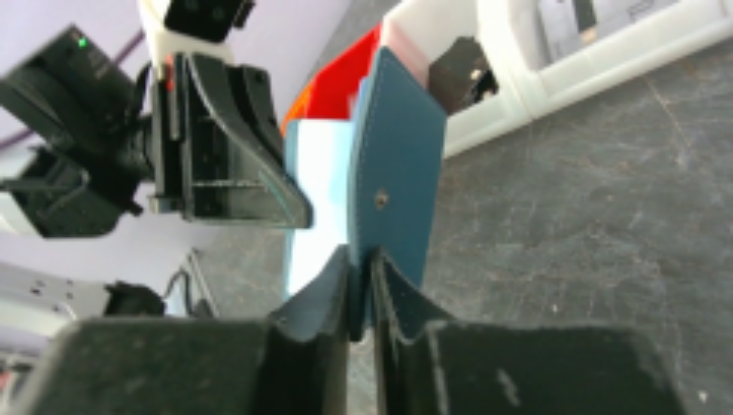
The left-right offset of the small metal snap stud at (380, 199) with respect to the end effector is 8 mm right.
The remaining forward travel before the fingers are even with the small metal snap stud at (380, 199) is 8 mm.
